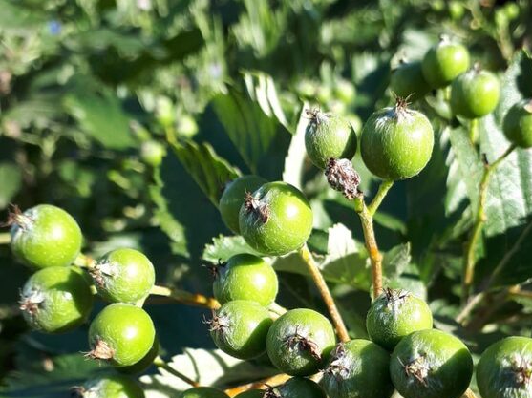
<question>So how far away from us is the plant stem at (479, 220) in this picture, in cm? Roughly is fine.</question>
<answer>The distance from the camera to the plant stem at (479, 220) is 16 centimetres.</answer>
